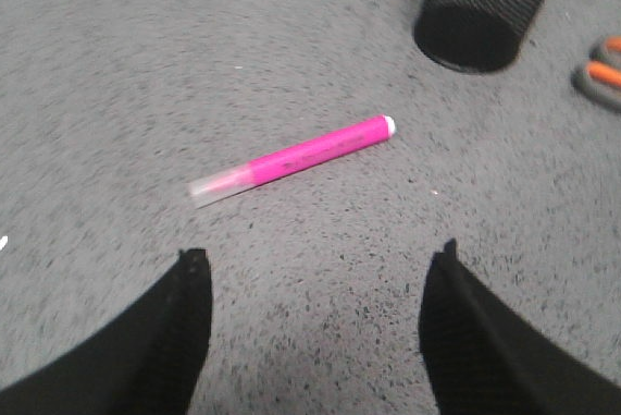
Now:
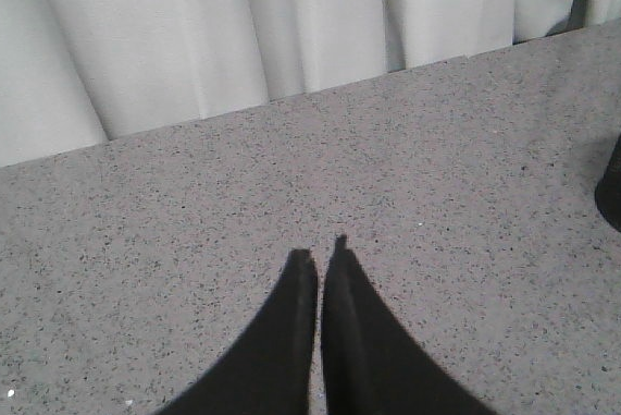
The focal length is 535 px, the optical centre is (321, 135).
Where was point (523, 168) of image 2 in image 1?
[347, 8]
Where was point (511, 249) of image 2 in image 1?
[330, 84]
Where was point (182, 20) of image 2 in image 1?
out of view
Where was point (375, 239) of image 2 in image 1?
[188, 85]
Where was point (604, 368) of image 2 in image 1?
[410, 180]
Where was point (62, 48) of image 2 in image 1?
out of view
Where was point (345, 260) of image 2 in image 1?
on the gripper
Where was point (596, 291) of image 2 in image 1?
[408, 115]
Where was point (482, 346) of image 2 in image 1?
[295, 175]
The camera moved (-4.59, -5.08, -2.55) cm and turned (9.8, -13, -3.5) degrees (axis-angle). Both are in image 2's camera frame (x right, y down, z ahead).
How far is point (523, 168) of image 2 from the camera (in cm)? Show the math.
Same point in image 1: (347, 8)
Lens distortion: small
Without the rotation = (347, 8) rotated by (-9.8, 13, 3.5) degrees = (475, 105)
Parallax in y = 105 - 168 = -63 px
Pixels from centre = 105 - 135 = -30 px
Depth = (focal length * move down - pixels from centre * move ahead) / parallax = (535 * (-5.08) - (-30) * (-2.55)) / (-63) = (-2717.8 - 76.5) / (-63) = -2794.3 / (-63) = 44.4 cm
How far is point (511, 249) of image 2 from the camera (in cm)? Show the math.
Same point in image 1: (330, 84)
Lens distortion: small
Without the rotation = (330, 84) rotated by (-9.8, 13, 3.5) degrees = (455, 180)
Parallax in y = 180 - 249 = -69 px
Pixels from centre = 180 - 135 = 45 px
Depth = (focal length * move down - pixels from centre * move ahead) / parallax = (535 * (-5.08) - 45 * (-2.55)) / (-69) = (-2717.8 - (-114.75)) / (-69) = -2603.05 / (-69) = 37.7 cm
